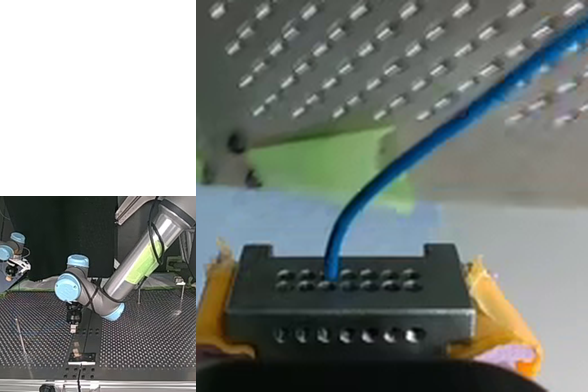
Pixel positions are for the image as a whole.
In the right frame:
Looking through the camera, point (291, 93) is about 0.317 metres away.
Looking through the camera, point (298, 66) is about 0.306 metres away.
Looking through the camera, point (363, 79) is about 0.304 metres away.
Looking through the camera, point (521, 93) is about 0.297 metres away.
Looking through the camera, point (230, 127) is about 0.346 metres away.
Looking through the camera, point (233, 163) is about 0.371 metres away.
